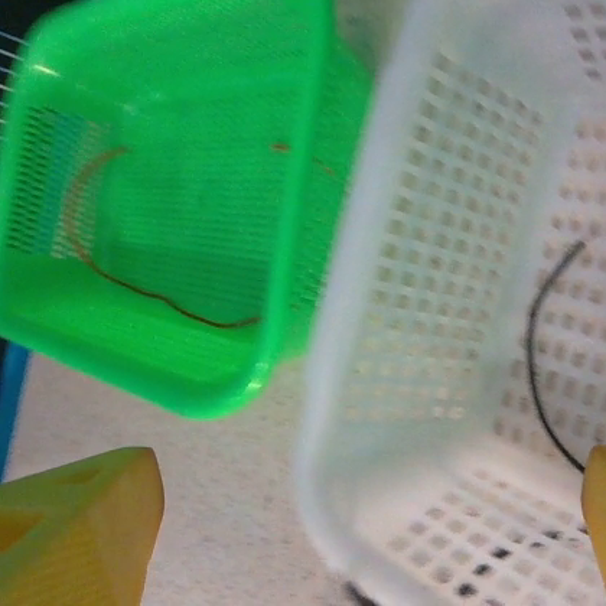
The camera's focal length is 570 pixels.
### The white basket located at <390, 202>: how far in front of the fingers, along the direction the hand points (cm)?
15.5 centimetres

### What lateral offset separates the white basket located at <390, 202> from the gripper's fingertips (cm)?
Right by 0.9 centimetres

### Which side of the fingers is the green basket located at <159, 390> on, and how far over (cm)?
Left by 11.7 centimetres

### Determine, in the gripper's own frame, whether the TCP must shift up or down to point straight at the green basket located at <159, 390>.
Down

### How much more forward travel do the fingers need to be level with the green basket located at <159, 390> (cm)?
18.5 centimetres

